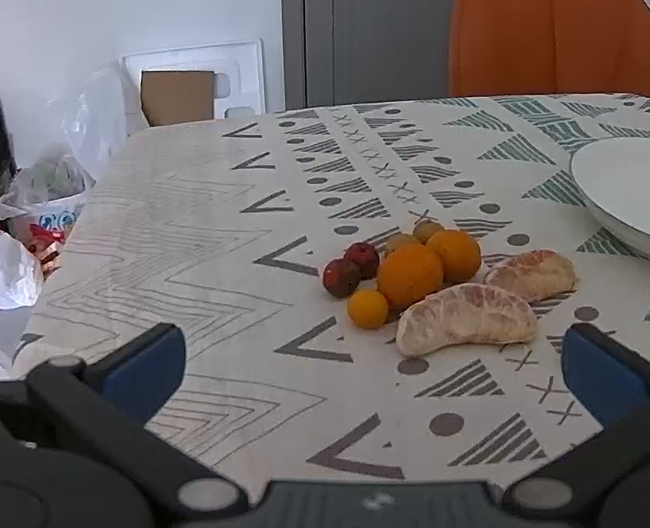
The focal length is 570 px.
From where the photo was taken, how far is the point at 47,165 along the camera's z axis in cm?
165.2

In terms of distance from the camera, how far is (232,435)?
0.284m

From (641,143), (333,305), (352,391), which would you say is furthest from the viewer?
(641,143)

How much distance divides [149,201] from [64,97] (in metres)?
1.341

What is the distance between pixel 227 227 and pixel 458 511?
0.407 meters

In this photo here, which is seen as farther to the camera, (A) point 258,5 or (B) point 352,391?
(A) point 258,5

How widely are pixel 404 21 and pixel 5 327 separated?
1556 mm

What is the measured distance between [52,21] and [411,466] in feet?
5.949

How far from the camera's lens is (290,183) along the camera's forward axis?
1.658 ft

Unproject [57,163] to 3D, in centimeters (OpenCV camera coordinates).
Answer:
(-85.9, -29.6, 166.2)

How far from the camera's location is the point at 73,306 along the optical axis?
371mm

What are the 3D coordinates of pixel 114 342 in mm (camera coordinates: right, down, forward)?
(-133, 52, 343)

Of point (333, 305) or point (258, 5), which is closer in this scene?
point (333, 305)

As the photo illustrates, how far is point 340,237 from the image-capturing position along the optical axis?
0.425 m

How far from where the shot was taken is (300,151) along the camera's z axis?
56.4 centimetres

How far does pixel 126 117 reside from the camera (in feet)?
5.227

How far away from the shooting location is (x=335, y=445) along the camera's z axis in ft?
0.916

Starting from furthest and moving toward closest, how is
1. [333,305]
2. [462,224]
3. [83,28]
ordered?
[83,28] > [462,224] > [333,305]

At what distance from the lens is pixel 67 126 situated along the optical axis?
159.9cm

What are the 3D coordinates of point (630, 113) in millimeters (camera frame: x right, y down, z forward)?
(393, -188, 641)

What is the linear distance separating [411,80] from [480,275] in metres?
1.630

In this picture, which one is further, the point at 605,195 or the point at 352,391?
the point at 605,195

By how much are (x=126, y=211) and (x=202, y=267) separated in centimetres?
12.3
